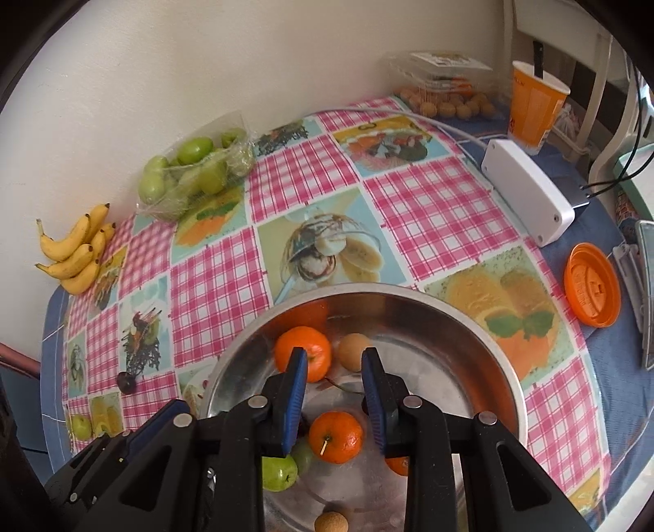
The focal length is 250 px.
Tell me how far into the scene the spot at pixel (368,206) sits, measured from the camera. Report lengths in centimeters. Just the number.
23.5

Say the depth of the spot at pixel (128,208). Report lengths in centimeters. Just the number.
35.3

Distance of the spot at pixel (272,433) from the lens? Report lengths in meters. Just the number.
0.069

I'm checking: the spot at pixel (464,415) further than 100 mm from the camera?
Yes

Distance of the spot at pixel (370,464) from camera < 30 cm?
Yes

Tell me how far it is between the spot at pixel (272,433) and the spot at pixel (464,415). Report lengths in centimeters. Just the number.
14.7

